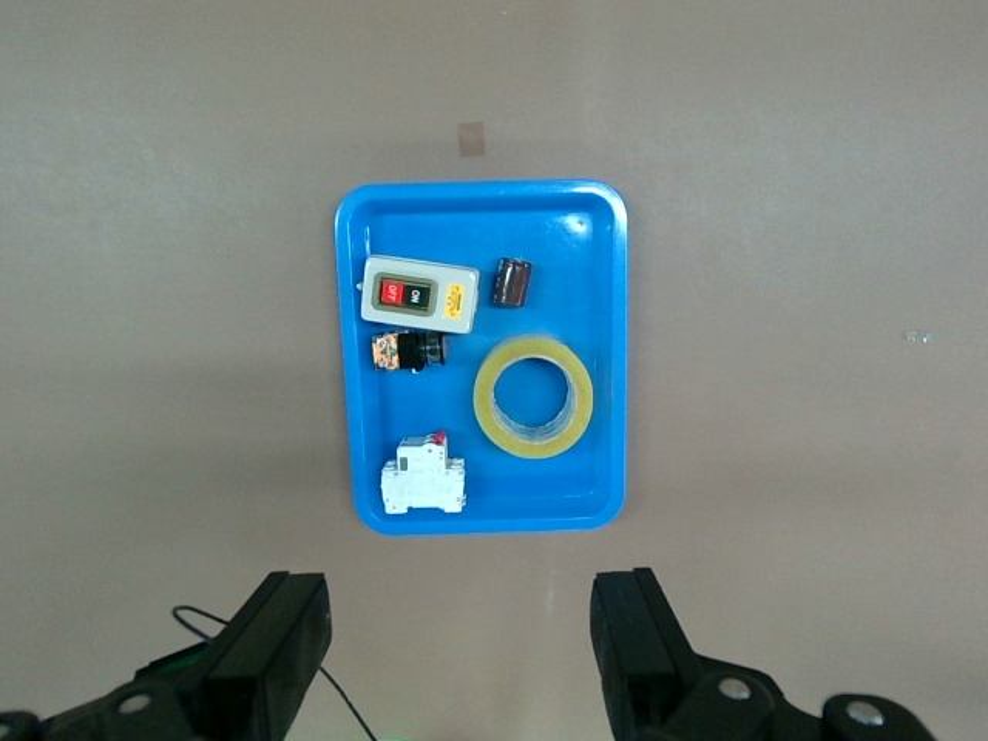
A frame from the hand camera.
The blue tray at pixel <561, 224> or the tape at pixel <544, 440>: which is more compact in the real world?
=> tape
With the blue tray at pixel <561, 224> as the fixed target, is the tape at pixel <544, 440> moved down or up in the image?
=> up
